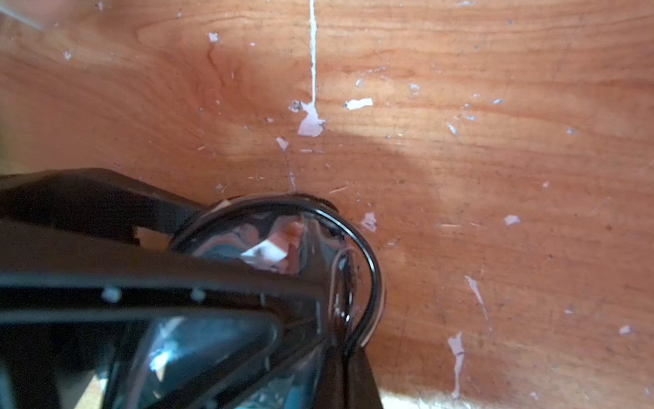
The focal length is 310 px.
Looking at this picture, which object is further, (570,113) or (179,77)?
(179,77)

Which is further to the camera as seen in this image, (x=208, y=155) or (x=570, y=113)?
(x=208, y=155)

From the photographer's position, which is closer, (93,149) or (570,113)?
(570,113)

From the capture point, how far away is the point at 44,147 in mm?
158

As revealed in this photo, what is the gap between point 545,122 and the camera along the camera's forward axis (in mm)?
99

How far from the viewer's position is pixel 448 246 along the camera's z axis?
0.356 feet

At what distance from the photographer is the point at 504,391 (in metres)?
0.105

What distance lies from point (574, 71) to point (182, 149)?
0.154 meters

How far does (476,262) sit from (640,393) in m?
0.062

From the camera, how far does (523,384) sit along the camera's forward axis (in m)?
0.103

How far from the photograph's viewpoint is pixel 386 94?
0.372 ft

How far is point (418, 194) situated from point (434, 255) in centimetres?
2.1

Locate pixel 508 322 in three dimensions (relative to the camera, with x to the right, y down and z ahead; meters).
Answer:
(0.063, 0.038, 0.104)

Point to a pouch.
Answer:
[284,239]

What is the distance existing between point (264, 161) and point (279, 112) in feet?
0.065

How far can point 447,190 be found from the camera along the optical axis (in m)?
0.108

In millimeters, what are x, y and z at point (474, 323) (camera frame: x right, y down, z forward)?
(53, 39, 107)

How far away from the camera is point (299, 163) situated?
12.3cm
